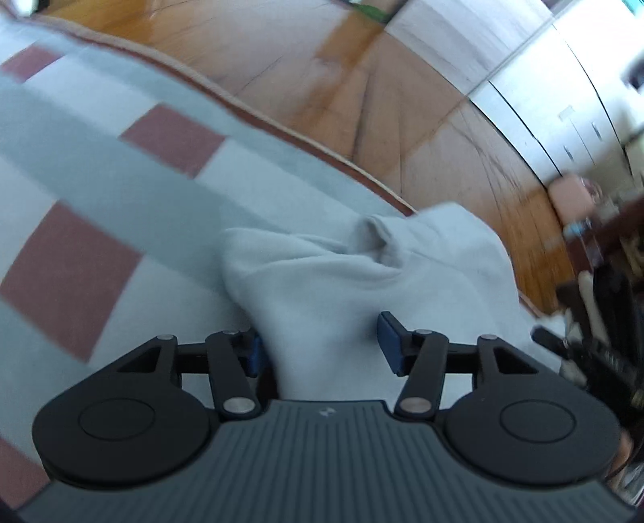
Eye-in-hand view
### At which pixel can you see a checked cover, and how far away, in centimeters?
(120, 181), 14.1 cm

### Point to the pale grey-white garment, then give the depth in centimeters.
(342, 281), 15.2 cm

